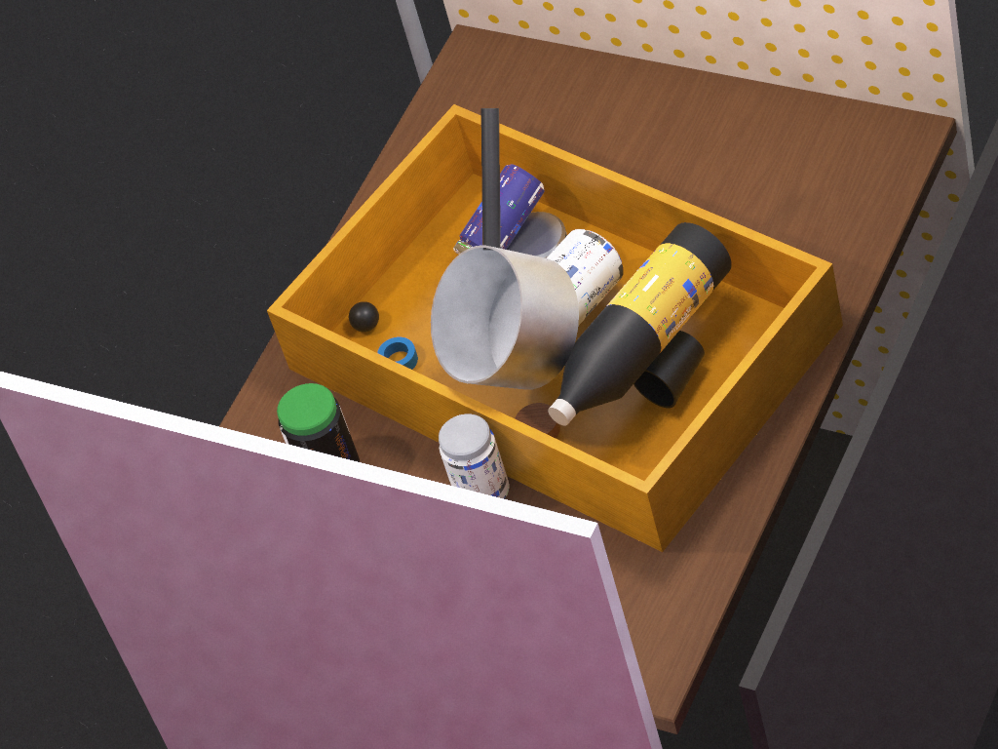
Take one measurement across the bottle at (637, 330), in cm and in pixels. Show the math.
True size ~ 8.7 cm
Edges: (607, 304), (661, 351)
Size in the image = sqrt((661 - 607)**2 + (351 - 304)**2) = 72 px
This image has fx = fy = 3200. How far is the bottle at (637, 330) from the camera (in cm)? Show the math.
Distance = focal length * true size / size in the image = 3200 * 8.7 / 72 = 386.7 cm
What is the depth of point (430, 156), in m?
4.214
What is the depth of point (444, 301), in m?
3.966
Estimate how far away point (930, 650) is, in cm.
418.4
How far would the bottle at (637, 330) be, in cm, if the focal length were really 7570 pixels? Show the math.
Distance = focal length * true size / size in the image = 7570 * 8.7 / 72 = 914.7 cm
